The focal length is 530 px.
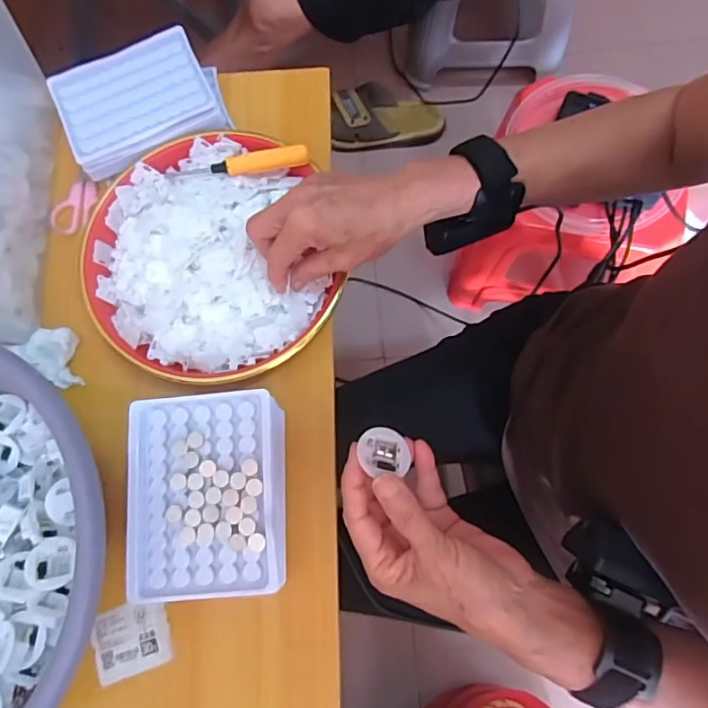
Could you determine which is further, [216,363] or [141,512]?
[216,363]

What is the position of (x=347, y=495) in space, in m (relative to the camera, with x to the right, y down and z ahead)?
(-0.004, 0.083, 0.310)

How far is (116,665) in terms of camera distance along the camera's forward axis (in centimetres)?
38.7

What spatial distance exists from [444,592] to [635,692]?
4.46 inches

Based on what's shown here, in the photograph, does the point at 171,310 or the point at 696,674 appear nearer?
the point at 696,674

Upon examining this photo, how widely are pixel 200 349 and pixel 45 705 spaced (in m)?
0.235

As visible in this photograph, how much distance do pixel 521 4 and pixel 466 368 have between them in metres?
0.739

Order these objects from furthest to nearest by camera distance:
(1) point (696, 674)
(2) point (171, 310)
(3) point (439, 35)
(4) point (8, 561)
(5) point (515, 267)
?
(3) point (439, 35) > (5) point (515, 267) > (2) point (171, 310) > (4) point (8, 561) > (1) point (696, 674)

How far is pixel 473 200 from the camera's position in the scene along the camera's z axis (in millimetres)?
366

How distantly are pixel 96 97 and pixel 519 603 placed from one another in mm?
514

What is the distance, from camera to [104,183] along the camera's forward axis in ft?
1.575

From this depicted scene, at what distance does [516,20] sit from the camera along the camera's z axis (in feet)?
2.989

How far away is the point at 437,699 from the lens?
79.4 centimetres

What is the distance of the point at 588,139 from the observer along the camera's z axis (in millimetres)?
357

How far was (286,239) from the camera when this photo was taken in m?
0.363

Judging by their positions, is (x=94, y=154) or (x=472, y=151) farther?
(x=94, y=154)

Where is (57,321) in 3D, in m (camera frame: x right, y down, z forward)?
(-0.297, -0.033, 0.531)

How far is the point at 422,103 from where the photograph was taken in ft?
3.297

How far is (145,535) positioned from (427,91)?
0.997 metres

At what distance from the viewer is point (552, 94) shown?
0.732 meters

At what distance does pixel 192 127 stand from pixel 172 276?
0.468 feet

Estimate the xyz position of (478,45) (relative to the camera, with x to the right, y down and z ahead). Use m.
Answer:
(0.225, -0.559, 0.958)

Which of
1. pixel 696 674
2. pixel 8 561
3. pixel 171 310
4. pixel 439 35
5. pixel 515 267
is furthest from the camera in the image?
pixel 439 35
